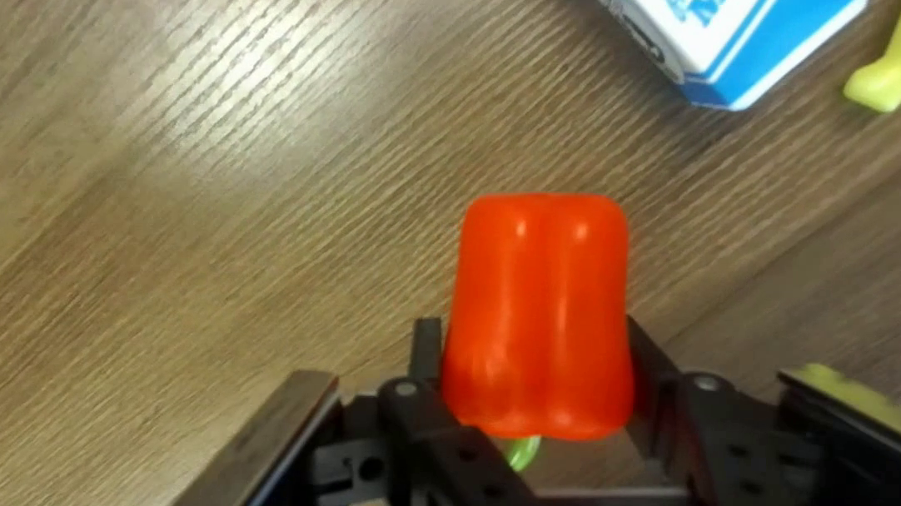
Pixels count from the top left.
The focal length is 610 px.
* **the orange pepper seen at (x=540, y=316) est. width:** 4.2 cm
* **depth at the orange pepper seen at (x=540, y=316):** 14.1 cm
